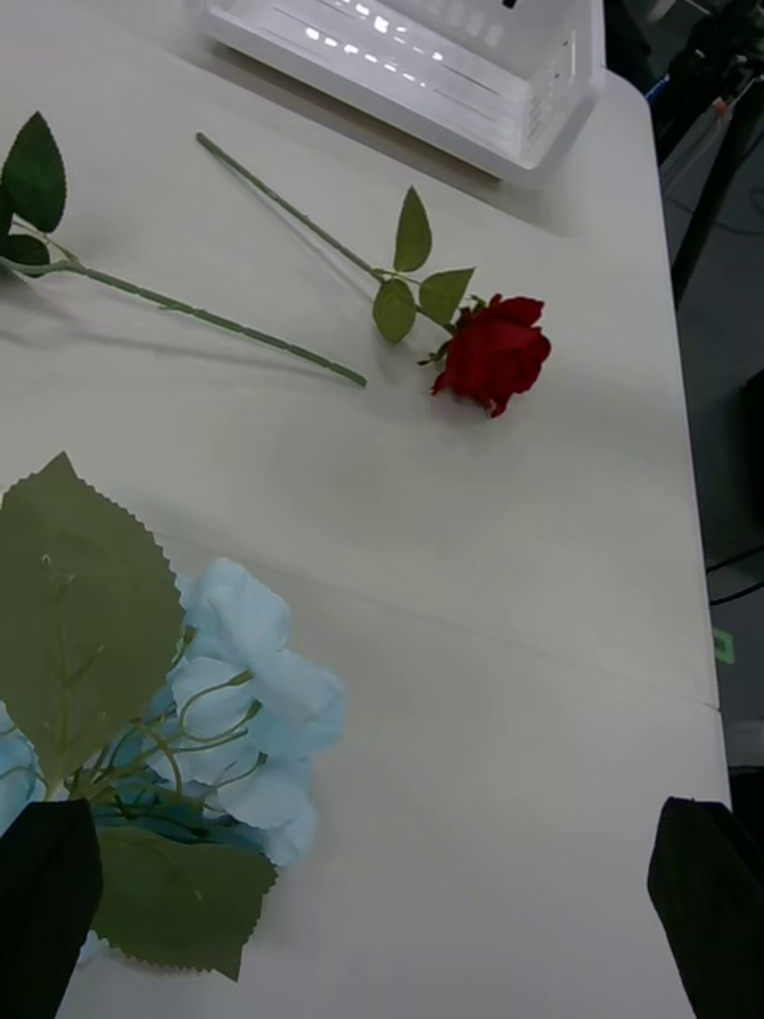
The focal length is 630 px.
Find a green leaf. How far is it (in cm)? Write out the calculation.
Location: (88, 616)
Edge pixels: (90, 488), (90, 755)
Span in the image = 755 − 488 = 267 px
Real span ≈ 10.0 cm
Distance = focal length × real span / span in the image = 630 × 10.0 / 267 = 23.6 cm
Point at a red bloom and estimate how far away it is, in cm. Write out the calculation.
Location: (492, 355)
Edge pixels: (478, 402), (518, 298)
Span in the image = √((518 − 478)² + (402 − 298)²) = 111 px
Real span ≈ 7.8 cm
Distance = focal length × real span / span in the image = 630 × 7.8 / 111 = 44.3 cm
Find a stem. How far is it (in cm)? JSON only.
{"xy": [343, 373], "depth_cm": 44.7}
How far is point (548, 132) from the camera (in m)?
0.611
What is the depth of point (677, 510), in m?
0.509
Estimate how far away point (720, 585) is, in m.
1.578
